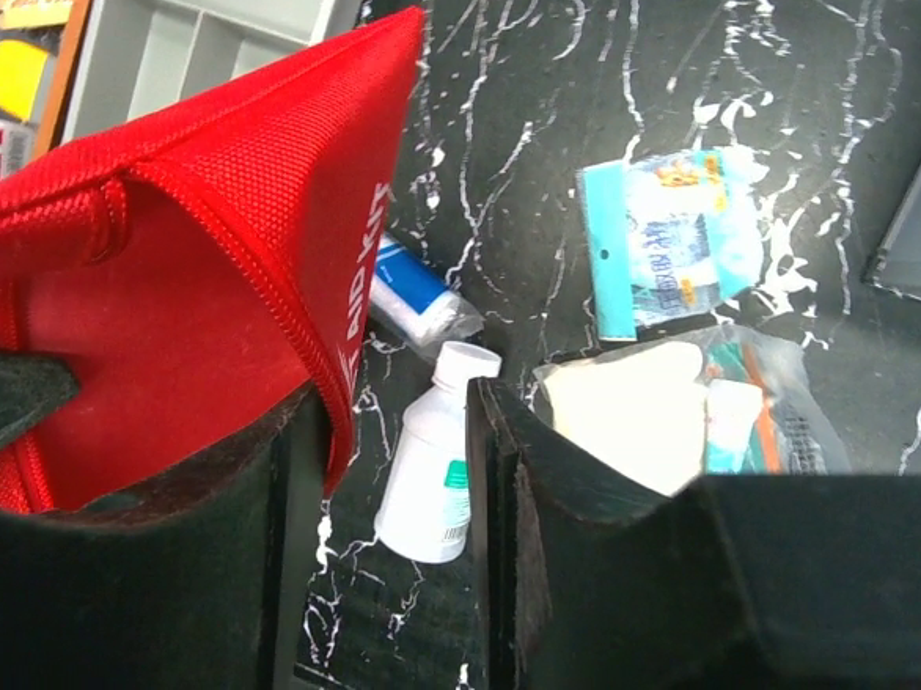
how far sideways is the red fabric seen at (187, 249) from the tool tip
(Unit: cm)
left 4.6
Left/right offset of the white bottle seen at (421, 521) with respect to the end effector, in cm?
right 0.4
Find the depth of the red fabric seen at (187, 249). (Unit: cm) Just the number.
13.7
